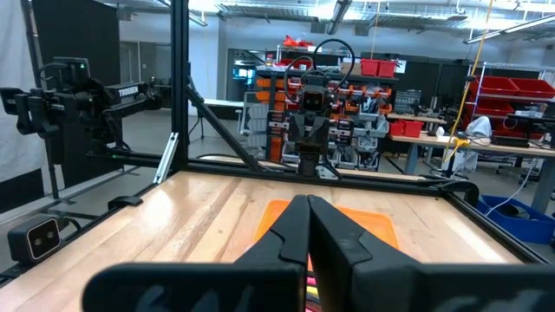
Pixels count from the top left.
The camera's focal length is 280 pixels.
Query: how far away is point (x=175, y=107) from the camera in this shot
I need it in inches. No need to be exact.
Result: Maybe 29 in.
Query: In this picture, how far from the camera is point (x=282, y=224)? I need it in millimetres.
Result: 78 mm.
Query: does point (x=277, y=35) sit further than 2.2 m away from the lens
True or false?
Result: True.
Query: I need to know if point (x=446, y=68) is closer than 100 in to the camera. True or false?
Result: False.
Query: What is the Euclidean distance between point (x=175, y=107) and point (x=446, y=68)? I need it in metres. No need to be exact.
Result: Estimated: 4.73 m.
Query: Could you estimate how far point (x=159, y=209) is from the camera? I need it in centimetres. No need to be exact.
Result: Depth: 55 cm.
